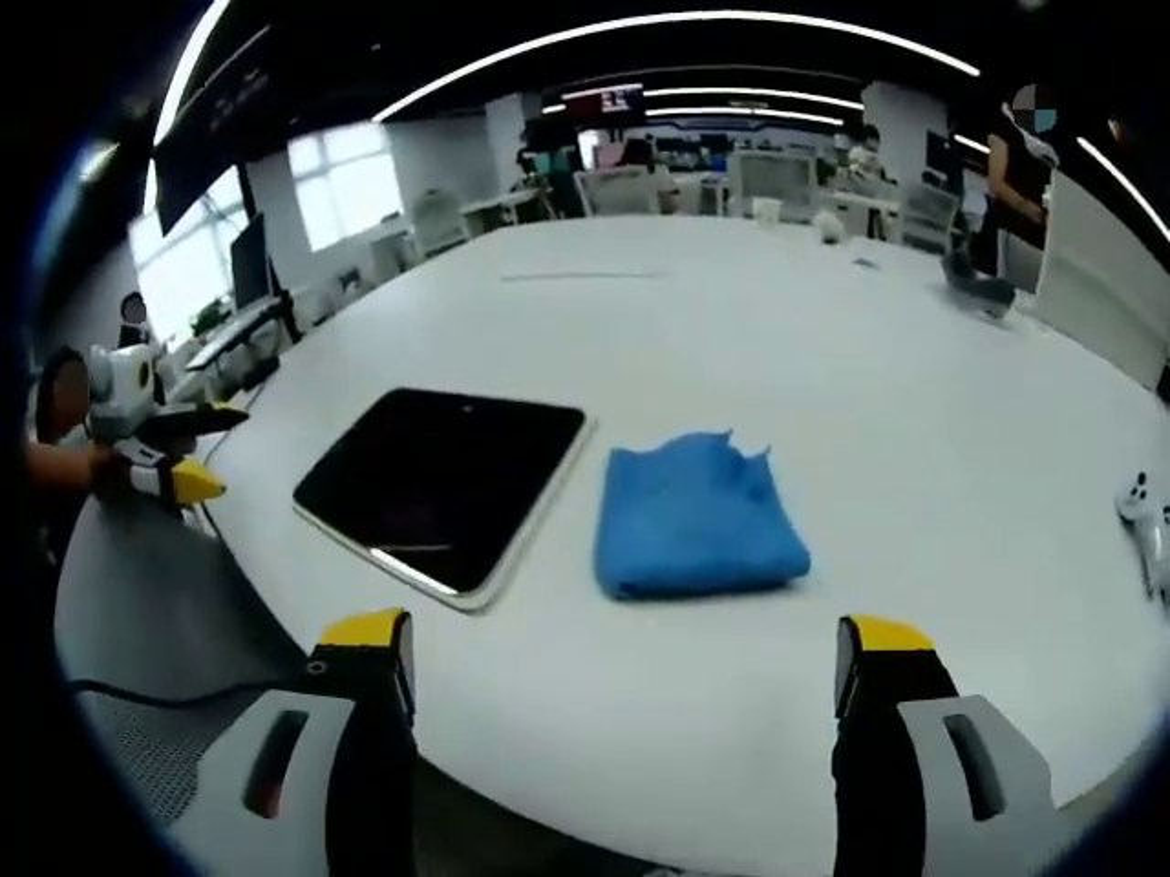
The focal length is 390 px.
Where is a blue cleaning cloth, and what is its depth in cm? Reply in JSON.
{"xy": [691, 525], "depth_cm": 17.9}
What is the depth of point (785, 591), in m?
0.165
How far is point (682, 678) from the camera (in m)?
0.142
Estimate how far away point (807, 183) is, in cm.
158.4
